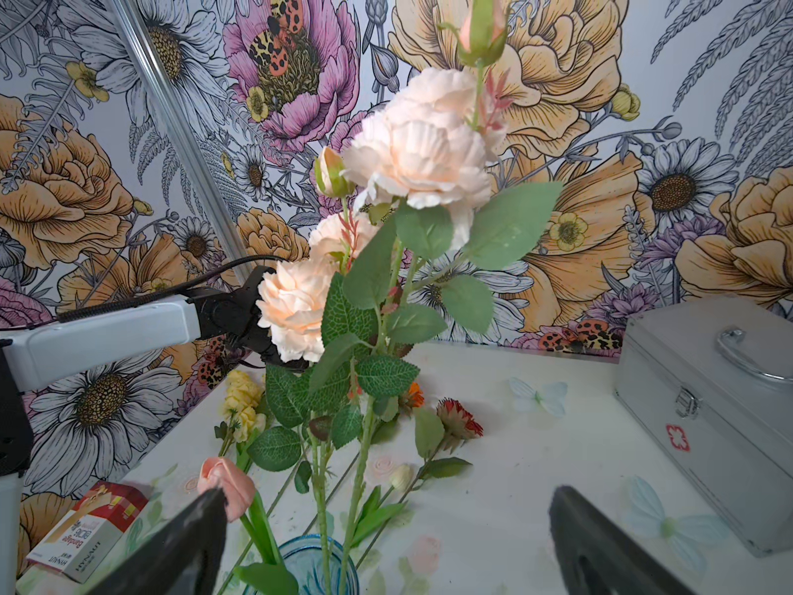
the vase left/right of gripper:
Left.
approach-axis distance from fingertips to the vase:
11 centimetres.
